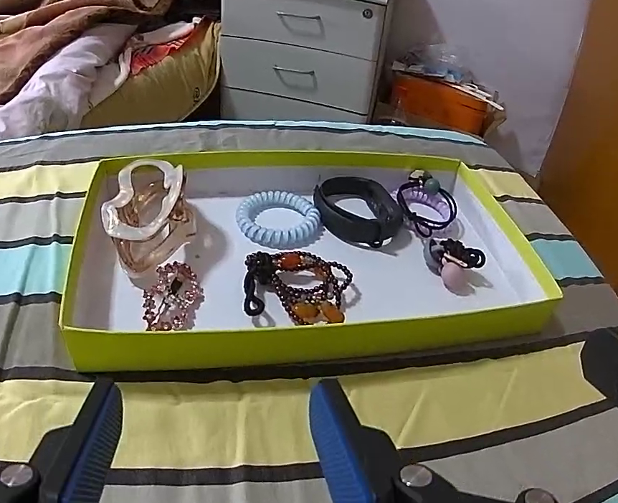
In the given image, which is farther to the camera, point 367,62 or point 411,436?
point 367,62

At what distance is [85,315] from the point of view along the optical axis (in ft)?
0.665

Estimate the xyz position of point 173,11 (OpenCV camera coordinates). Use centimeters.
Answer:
(-32.2, -63.8, 99.9)

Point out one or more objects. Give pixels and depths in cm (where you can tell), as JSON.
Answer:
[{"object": "green tray", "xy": [292, 342], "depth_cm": 19.7}, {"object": "beaded bracelet", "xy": [300, 285]}]

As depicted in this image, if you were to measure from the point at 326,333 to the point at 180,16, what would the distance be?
3.604 feet

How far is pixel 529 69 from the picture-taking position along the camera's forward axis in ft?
4.065

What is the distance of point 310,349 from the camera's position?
0.205 metres

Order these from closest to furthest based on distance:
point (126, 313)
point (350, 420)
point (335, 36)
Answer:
point (350, 420) → point (126, 313) → point (335, 36)

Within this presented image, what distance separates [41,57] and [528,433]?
83.8 centimetres

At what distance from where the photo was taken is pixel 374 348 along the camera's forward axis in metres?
0.217

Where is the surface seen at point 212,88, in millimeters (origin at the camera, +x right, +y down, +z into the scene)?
(-229, -415, 1046)

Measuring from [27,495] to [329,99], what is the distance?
3.502 feet

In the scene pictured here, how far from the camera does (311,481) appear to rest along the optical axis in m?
0.170

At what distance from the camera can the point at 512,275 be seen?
28.6cm

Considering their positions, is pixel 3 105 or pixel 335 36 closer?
pixel 3 105

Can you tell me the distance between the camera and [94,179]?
0.837 feet

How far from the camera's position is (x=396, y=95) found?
1.140 meters

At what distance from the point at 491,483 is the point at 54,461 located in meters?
0.192
